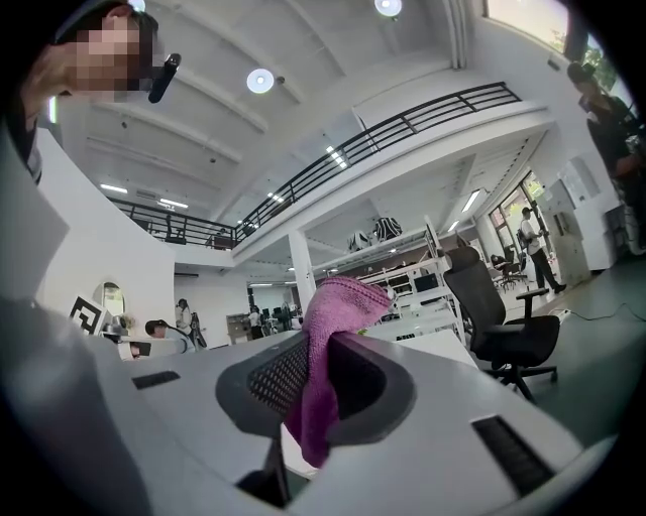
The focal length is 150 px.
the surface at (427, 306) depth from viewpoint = 2.2 m
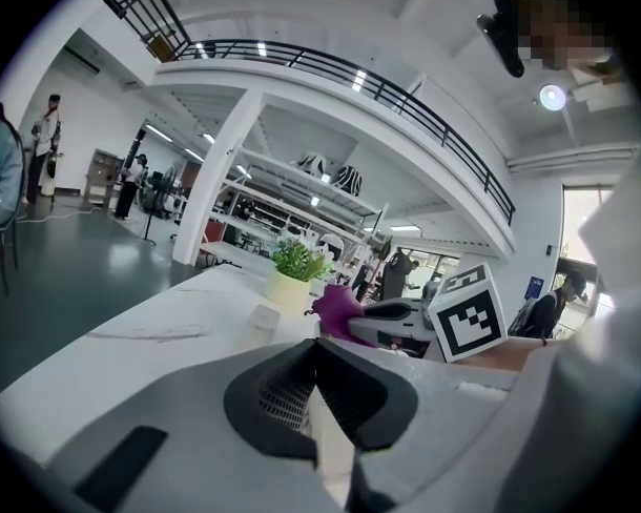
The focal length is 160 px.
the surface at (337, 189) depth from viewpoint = 1.7 m
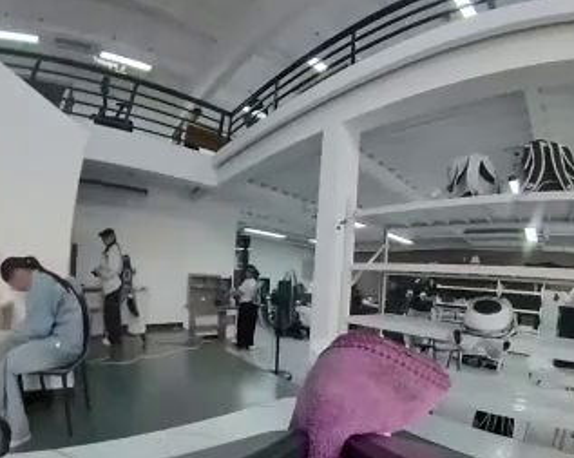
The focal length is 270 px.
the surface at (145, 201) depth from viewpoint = 4.4 m
